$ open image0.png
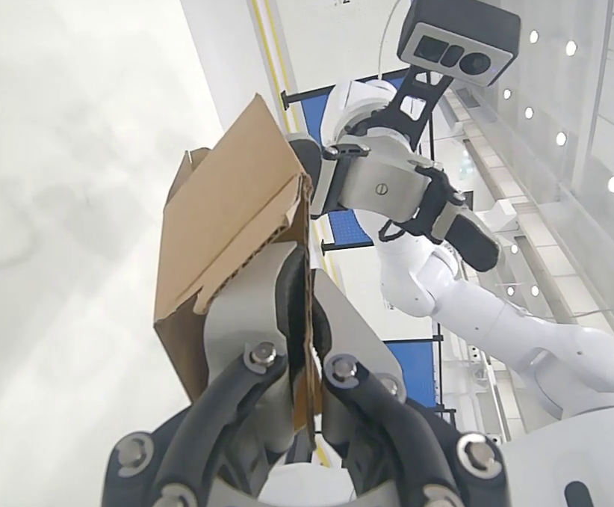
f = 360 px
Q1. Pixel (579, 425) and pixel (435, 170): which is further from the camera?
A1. pixel (579, 425)

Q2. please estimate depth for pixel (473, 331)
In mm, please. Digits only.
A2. 535

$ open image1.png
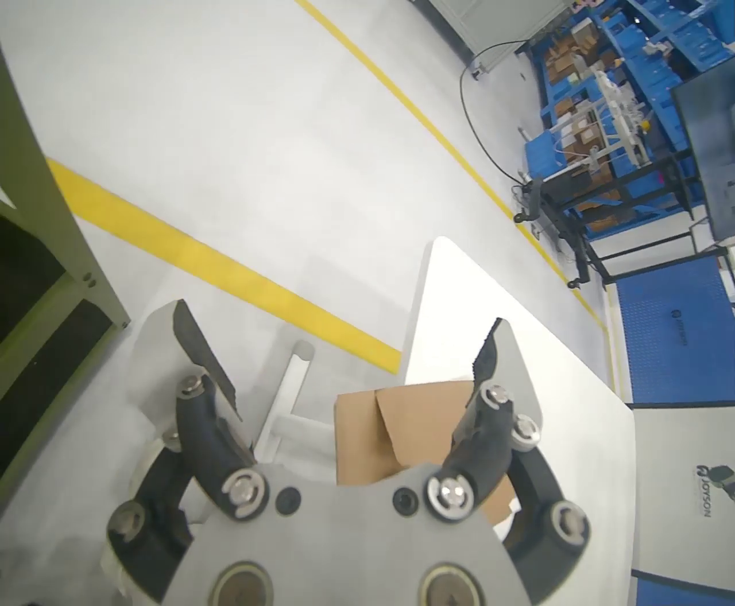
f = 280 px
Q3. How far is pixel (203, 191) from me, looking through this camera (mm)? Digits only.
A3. 809

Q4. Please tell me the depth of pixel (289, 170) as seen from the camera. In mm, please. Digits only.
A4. 999

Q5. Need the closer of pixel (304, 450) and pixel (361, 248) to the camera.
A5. pixel (304, 450)

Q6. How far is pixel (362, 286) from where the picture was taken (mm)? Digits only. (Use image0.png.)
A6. 3982

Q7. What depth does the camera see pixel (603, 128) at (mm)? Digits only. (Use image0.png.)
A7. 4632

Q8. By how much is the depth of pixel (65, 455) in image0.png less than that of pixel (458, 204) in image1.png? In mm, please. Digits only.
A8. 1347

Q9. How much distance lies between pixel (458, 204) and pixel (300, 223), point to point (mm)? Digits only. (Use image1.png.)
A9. 1104

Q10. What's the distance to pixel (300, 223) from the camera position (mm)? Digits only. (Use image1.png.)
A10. 978

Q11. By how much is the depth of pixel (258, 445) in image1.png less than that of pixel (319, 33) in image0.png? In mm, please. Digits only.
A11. 2001

